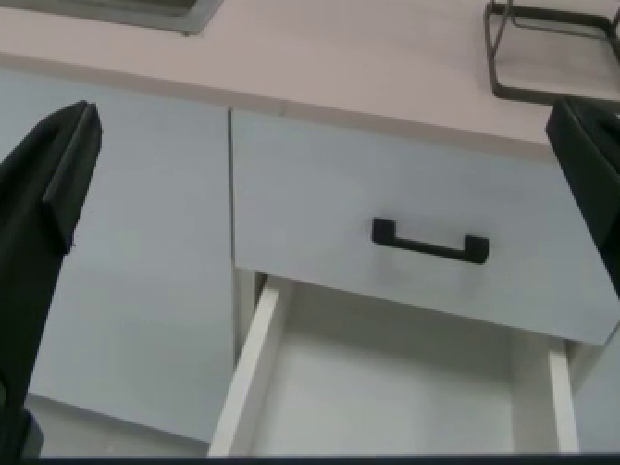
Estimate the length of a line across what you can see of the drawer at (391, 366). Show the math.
Real span ~ 33.0 cm
Endpoints: (237, 366), (567, 366)
Span in pixels = 567 - 237 = 330 px
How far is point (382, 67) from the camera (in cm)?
51.2
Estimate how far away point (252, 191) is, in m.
0.56
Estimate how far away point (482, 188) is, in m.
0.50
